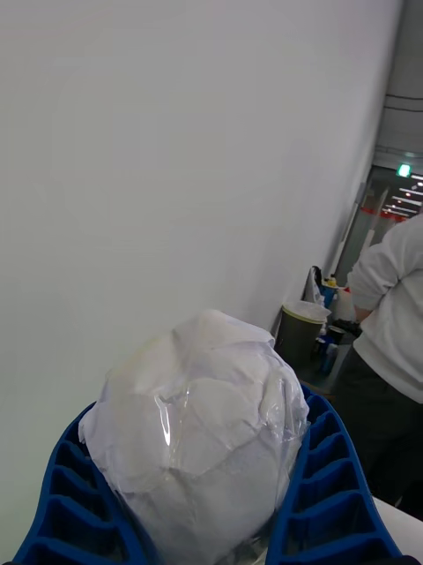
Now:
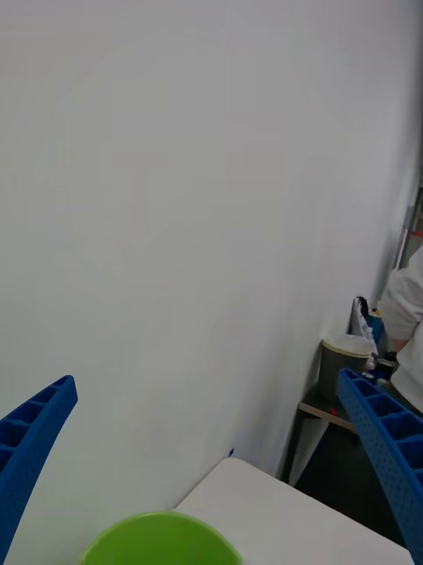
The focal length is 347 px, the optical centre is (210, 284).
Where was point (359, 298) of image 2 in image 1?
[314, 268]
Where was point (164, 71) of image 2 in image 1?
[194, 13]
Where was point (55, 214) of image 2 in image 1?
[84, 162]
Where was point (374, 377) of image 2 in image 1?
[325, 342]
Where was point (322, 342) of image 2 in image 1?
[282, 308]
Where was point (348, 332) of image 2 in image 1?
[302, 299]
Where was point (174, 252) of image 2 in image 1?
[181, 212]
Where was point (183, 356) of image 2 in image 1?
[178, 318]
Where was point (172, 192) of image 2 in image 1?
[187, 149]
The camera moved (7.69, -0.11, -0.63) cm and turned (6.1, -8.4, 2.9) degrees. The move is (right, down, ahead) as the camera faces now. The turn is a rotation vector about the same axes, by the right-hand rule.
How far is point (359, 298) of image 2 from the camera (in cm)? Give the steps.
Same point in image 1: (314, 268)
Lens distortion: small
With the camera's turn undone = (314, 268) rotated by (-6.1, 8.4, -2.9) degrees = (372, 298)
Parallax in x = 372 − 359 = 13 px
Pixels from centre = 372 − 210 = 162 px
Depth = (focal length × move right − pixels from centre × move ahead) ÷ parallax = (347 × 7.69 − 162 × (-0.63)) ÷ 13 = (2668.43 − (-102.06)) ÷ 13 = 2770.49 ÷ 13 = 213.1 cm
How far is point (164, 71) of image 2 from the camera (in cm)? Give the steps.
Same point in image 1: (194, 13)
Lens distortion: small
With the camera's turn undone = (194, 13) rotated by (-6.1, 8.4, -2.9) degrees = (232, 68)
Parallax in x = 232 − 164 = 68 px
Pixels from centre = 232 − 210 = 22 px
Depth = (focal length × move right − pixels from centre × move ahead) ÷ parallax = (347 × 7.69 − 22 × (-0.63)) ÷ 68 = (2668.43 − (-13.86)) ÷ 68 = 2682.29 ÷ 68 = 39.4 cm
